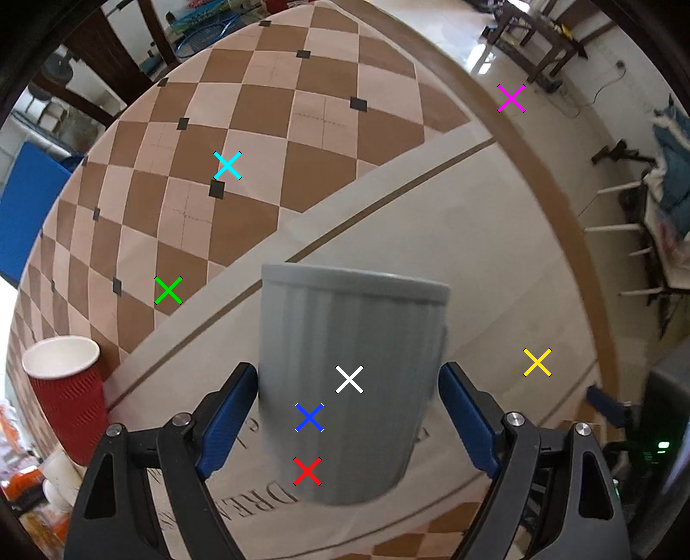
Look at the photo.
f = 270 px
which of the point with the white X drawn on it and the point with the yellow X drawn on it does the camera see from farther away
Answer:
The point with the yellow X drawn on it.
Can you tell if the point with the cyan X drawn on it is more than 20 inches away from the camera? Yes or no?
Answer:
No.
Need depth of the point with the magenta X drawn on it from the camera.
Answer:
Approx. 6.4 inches.
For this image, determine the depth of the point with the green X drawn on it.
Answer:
Approx. 6.3 inches.
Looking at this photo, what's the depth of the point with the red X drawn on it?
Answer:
Approx. 3.4 inches.
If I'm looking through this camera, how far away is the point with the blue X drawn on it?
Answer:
Approx. 3.3 inches.
